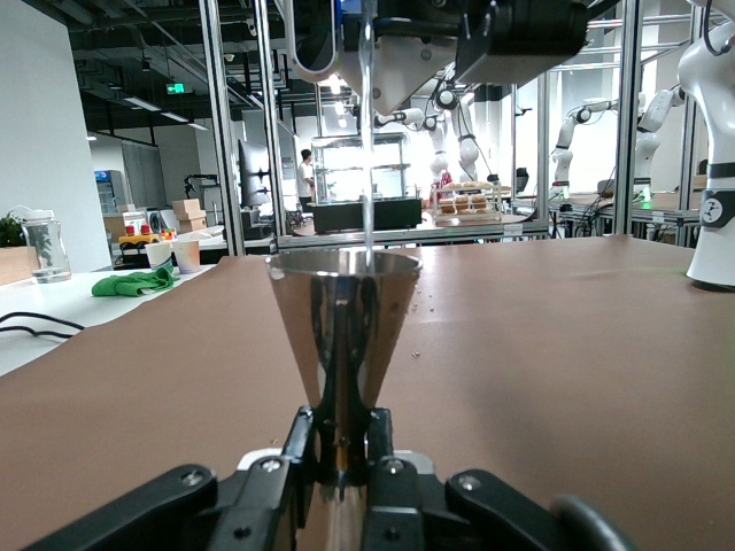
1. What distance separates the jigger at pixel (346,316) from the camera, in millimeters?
112 millimetres.
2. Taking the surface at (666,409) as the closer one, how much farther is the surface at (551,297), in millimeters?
341 millimetres.
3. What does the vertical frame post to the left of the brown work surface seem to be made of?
The frame post seems to be made of metal.
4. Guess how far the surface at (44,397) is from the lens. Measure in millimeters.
443 millimetres.
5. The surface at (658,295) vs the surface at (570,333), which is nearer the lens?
The surface at (570,333).
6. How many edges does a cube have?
Twelve edges
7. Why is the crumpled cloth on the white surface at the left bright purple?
The crumpled cloth on the white surface is green, not purple.
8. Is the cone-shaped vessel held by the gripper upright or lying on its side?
The vessel is being held upright.
